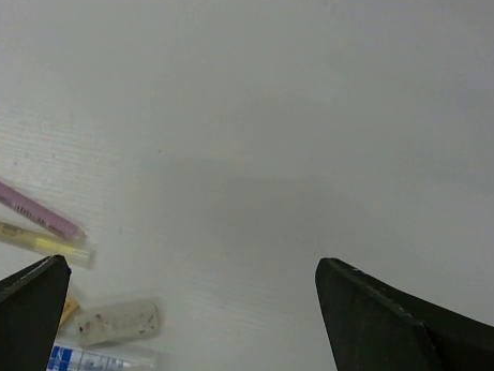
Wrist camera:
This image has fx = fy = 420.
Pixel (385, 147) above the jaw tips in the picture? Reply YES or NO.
YES
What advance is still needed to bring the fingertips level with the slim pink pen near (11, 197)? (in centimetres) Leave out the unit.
11.2
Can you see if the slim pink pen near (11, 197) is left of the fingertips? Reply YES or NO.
YES
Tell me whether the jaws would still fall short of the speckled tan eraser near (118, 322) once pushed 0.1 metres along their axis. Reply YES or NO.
NO
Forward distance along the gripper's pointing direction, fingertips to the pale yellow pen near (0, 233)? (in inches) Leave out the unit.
3.5
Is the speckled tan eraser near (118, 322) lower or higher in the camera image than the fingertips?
lower
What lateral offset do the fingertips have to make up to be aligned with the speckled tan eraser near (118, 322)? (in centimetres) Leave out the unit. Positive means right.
-4.7
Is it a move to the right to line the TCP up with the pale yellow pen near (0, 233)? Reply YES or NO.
NO
